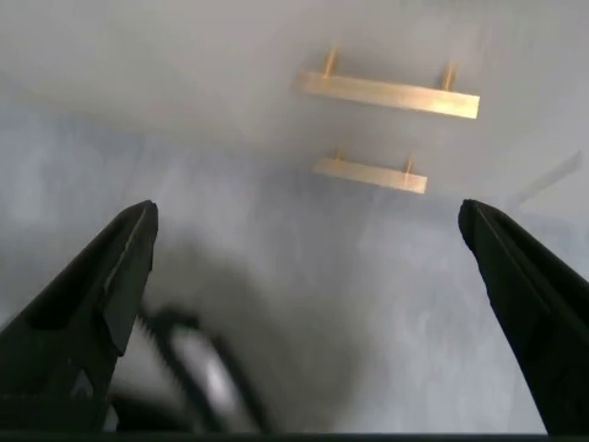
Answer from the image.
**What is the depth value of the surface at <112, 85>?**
51.1 centimetres

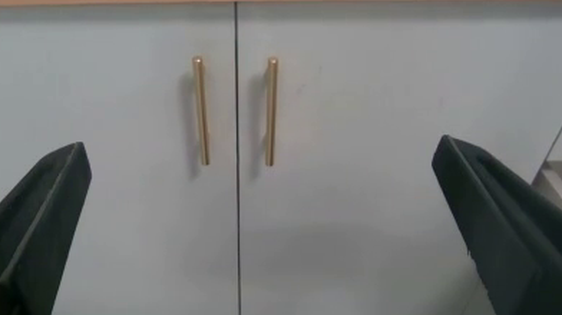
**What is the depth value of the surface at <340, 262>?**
76.1 centimetres

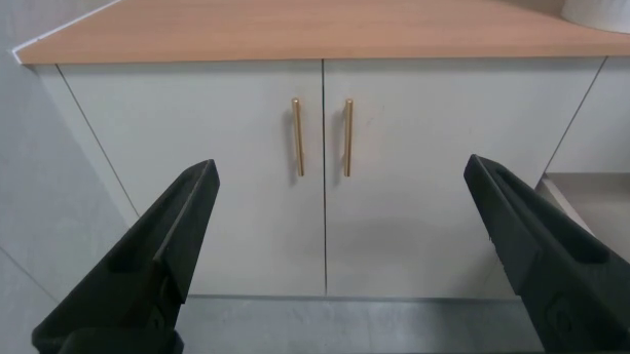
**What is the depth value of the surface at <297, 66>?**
49.0 centimetres

